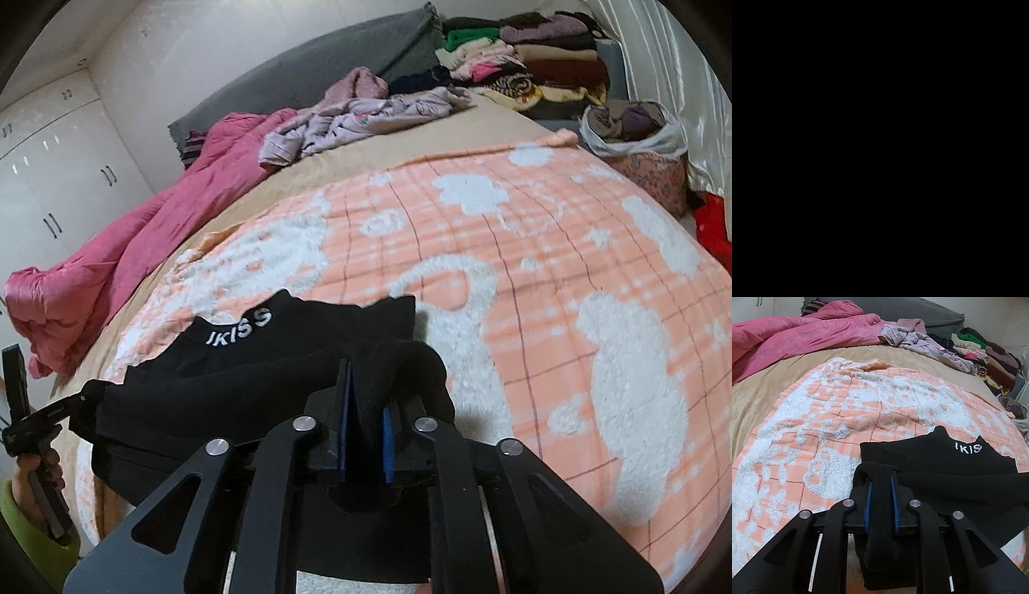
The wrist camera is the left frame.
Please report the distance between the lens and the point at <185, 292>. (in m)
That's 0.441 metres.
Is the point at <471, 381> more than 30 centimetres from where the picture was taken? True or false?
False.
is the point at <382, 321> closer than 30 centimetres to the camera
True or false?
True.
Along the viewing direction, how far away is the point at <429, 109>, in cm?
I'd say 66.6 centimetres.
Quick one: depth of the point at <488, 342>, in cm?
Approximately 18.7 centimetres.
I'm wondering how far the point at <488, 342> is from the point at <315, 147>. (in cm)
Close to 83.9 centimetres.
